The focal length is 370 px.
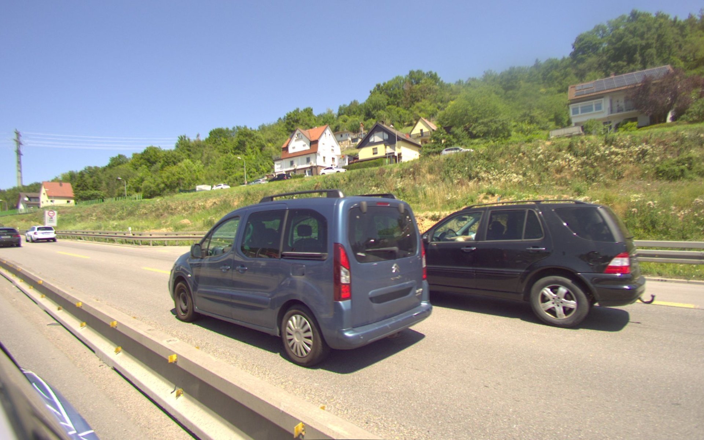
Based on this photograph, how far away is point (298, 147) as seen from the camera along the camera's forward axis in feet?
259

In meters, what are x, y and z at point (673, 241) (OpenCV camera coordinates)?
(3.92, 0.26, 4.38)

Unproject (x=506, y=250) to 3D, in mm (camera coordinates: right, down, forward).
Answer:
(1368, 261, 3125)

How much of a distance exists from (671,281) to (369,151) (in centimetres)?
6621

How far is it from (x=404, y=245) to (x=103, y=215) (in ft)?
287

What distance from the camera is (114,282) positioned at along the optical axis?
950 centimetres

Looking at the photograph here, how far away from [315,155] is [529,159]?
168 feet

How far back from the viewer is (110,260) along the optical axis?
1588 cm

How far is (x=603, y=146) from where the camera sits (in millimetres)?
29503

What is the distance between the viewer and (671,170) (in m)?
24.3

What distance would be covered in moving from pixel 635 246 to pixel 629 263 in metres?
0.22

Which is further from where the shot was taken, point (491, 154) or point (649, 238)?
point (491, 154)

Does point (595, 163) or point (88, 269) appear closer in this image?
point (88, 269)

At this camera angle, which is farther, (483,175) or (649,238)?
(483,175)

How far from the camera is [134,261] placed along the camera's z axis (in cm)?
1508

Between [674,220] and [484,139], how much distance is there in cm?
5407

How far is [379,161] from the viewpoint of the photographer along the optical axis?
61.0 metres

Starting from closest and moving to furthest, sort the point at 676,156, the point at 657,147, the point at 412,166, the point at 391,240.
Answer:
the point at 391,240
the point at 676,156
the point at 657,147
the point at 412,166

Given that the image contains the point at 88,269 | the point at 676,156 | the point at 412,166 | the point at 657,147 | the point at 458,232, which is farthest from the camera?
the point at 412,166

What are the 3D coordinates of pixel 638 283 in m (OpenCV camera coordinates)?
(3.66, 0.79, 4.59)

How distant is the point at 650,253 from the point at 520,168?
93.2ft

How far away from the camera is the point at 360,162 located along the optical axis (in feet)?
229

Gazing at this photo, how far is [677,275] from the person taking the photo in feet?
14.3
